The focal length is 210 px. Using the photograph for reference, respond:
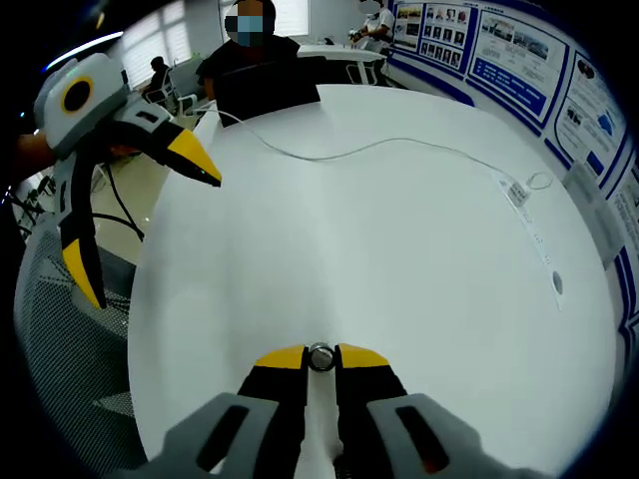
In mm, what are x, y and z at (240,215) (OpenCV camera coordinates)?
(-93, -36, 222)

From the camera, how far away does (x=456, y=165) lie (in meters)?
0.29

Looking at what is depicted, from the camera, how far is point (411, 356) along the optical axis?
0.482 feet

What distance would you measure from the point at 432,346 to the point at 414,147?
1.001 feet

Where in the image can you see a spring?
(319,355)

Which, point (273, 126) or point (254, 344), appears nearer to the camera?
point (254, 344)

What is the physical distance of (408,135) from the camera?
0.33 meters

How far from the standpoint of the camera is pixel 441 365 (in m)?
0.14

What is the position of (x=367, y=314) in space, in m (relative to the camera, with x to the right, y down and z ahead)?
(0.038, 0.056, 0.167)

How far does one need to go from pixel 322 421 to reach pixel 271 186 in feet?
0.83

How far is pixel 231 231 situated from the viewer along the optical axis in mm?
210

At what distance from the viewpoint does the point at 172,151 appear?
104mm

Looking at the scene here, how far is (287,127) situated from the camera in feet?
1.08

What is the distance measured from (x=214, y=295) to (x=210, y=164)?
117 millimetres

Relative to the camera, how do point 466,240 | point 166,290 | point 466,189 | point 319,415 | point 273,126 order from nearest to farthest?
point 319,415, point 166,290, point 466,240, point 466,189, point 273,126

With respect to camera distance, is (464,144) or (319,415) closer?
(319,415)

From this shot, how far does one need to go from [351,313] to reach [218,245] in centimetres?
14.8

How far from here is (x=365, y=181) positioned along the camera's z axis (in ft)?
0.82
